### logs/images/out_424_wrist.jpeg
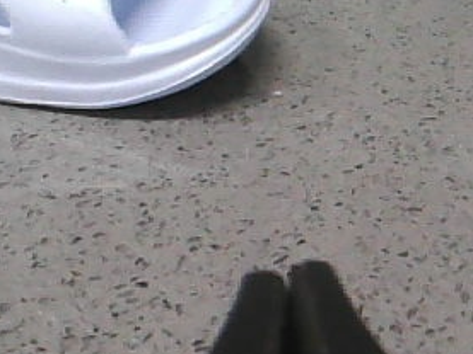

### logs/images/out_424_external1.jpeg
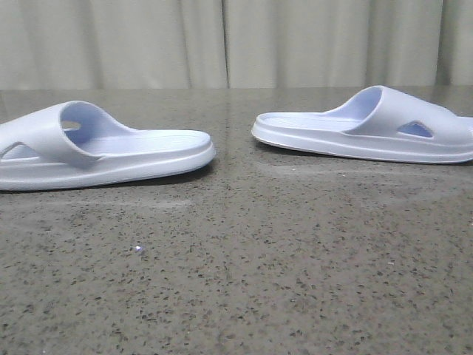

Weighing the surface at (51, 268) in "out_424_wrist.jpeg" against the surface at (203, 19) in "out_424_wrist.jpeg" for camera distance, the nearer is the surface at (51, 268) in "out_424_wrist.jpeg".
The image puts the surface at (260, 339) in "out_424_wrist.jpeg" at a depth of 94 mm.
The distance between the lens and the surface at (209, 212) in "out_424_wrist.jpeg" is 231 mm.
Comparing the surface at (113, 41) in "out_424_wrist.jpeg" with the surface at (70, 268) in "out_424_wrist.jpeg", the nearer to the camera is the surface at (70, 268) in "out_424_wrist.jpeg".
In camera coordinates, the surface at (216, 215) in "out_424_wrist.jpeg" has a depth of 229 mm.
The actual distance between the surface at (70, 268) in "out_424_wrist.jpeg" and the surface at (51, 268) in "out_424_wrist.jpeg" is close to 5 mm.
